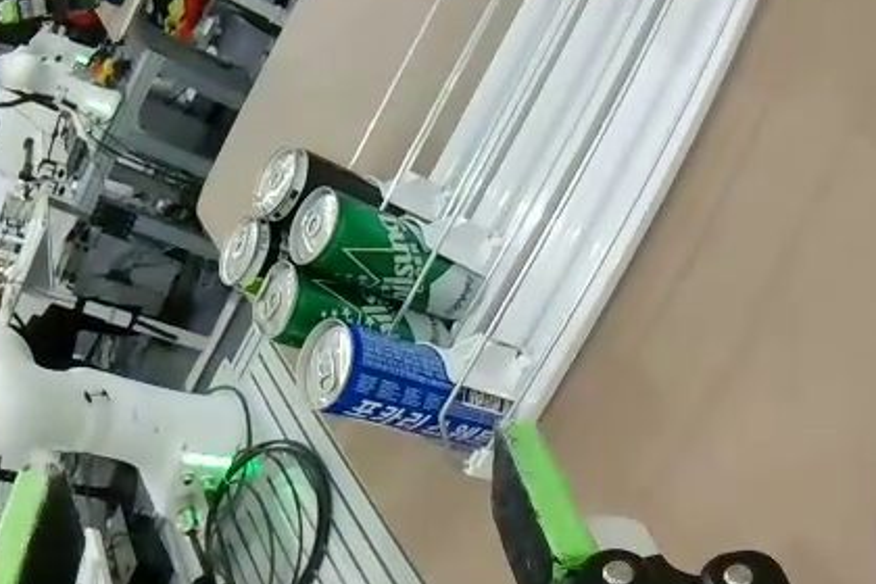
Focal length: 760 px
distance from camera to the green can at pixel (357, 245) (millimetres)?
460 mm
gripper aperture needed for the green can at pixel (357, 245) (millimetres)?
51 mm
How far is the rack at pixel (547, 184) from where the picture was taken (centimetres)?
50.4 cm
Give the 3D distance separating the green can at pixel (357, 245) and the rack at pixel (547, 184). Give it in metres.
0.145 m
